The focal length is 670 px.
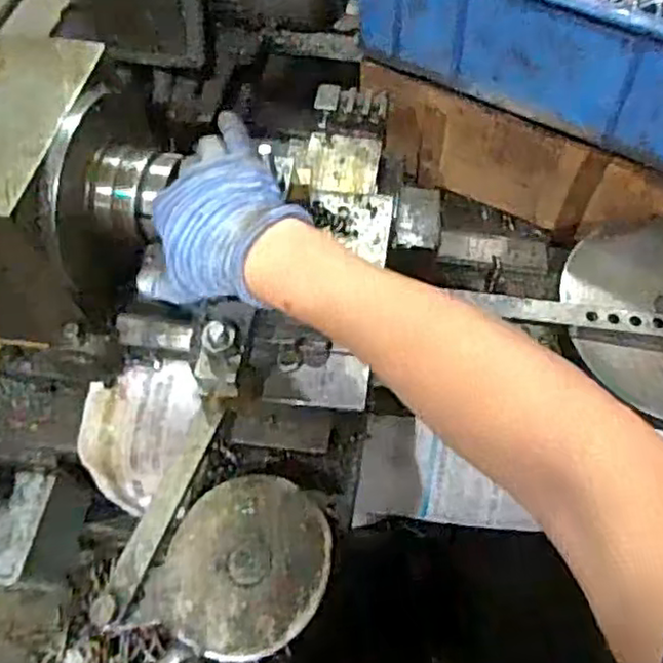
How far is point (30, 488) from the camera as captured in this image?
72.4cm

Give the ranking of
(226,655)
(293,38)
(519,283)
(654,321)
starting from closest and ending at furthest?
(226,655), (654,321), (519,283), (293,38)

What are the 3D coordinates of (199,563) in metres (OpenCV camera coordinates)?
(-0.076, 0.136, 0.468)

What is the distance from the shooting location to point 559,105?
569 mm

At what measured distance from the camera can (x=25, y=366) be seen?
71.2cm

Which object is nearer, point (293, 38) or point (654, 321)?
point (654, 321)

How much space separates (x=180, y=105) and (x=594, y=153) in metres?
0.45

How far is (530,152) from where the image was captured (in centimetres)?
65.1

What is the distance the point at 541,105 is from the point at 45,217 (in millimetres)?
417

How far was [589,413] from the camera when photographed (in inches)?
11.28

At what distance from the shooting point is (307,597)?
1.500ft

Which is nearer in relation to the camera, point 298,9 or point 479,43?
point 479,43

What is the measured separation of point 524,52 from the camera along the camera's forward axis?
543mm

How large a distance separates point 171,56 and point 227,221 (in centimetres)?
35.2

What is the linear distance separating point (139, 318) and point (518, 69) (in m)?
0.39

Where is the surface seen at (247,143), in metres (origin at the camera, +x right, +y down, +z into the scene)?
(-0.057, -0.134, 0.469)

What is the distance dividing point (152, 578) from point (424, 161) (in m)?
0.48

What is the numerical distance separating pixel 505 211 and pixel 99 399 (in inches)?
17.90

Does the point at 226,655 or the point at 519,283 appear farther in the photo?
the point at 519,283

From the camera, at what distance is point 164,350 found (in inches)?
23.48

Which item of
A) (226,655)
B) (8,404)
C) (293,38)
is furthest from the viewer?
(293,38)

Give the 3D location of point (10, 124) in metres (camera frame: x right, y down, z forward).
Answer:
(-0.222, -0.149, 0.489)

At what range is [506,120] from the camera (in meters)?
0.63
